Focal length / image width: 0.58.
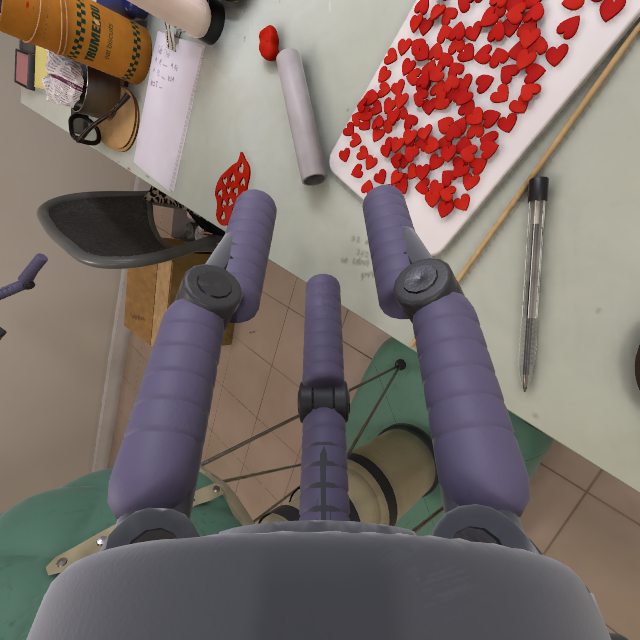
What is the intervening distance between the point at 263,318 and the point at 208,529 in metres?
1.154

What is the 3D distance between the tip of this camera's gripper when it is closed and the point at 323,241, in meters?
0.238

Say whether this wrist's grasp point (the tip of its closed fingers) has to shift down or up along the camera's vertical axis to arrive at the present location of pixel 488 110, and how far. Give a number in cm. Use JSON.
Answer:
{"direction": "up", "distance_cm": 11.8}

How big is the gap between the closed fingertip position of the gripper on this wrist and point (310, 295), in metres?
0.020

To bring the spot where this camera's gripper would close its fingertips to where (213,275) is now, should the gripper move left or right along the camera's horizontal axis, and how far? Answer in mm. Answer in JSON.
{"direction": "left", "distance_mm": 25}

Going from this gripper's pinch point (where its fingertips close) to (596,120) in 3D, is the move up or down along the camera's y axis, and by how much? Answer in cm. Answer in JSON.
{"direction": "up", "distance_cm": 9.5}

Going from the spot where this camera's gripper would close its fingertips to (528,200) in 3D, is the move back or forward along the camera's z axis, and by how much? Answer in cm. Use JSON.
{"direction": "forward", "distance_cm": 11.3}

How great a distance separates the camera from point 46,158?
5.377ft

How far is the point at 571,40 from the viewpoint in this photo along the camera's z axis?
0.222 meters

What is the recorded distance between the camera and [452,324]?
2.98 inches

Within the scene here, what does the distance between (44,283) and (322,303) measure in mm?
2210

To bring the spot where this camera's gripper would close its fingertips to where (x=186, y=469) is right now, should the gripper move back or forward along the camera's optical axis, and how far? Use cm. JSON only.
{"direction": "back", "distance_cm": 6.5}

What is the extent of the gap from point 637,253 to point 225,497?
0.459 meters

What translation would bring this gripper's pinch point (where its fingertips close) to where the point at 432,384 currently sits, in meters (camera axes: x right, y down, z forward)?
(0.021, 0.034, -0.057)

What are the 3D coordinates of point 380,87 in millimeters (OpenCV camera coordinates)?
(48, -185, 302)

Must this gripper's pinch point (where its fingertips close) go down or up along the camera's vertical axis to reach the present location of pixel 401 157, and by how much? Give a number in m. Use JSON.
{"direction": "up", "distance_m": 0.103}

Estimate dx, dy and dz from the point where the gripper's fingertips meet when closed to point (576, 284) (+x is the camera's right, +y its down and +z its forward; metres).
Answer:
(0.158, 0.000, 0.106)

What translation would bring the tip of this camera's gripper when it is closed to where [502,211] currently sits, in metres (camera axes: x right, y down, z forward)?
(0.124, -0.052, 0.130)

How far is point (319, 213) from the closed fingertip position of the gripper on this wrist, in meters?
0.246

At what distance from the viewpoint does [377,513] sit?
68.5cm
